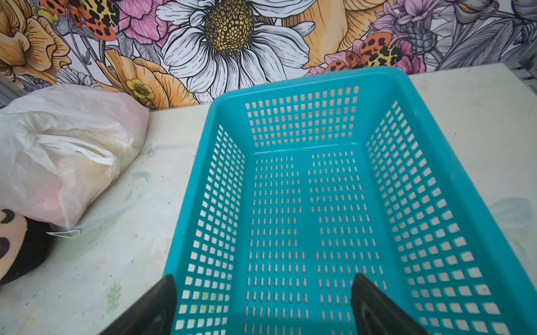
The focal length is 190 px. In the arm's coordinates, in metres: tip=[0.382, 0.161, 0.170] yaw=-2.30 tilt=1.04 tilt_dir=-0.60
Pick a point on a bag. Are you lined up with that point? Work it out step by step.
Bag: pixel (66, 156)
Where the gripper would land if it went straight down: (291, 295)
Error right in the picture: about -0.362 m
Error up in the picture: about 0.185 m
Picture right, in the arm's axes = (cos(yaw), sin(yaw)) = (cos(-2.30), sin(-2.30)) = (-0.666, -0.746)
Picture up, in the arm's axes = (-sin(yaw), cos(yaw)) = (0.746, -0.666)
Move = error right * picture right + error up * picture up = -0.362 * (-0.666, -0.746) + 0.185 * (0.746, -0.666) = (0.379, 0.147) m
Target = tip + move = (0.382, 0.161) + (0.379, 0.147) = (0.761, 0.308) m
Distance to move = sqrt(0.379^2 + 0.147^2) = 0.407 m
Lined up (within 0.02 m)? 0.407 >= 0.02, so no
